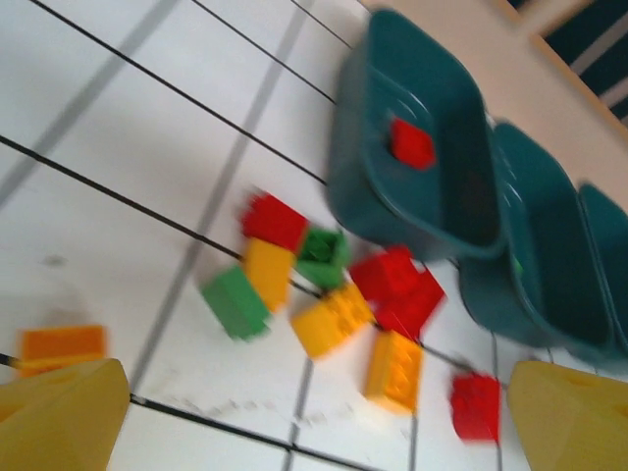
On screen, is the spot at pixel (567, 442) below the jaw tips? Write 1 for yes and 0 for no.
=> 1.
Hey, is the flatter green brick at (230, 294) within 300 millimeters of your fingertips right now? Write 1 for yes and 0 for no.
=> 1
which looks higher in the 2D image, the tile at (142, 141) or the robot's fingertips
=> The tile at (142, 141).
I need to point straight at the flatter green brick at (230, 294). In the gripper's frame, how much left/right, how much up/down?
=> Left by 4.8 centimeters, down by 5.2 centimeters.
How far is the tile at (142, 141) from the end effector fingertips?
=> 21.8 centimeters.
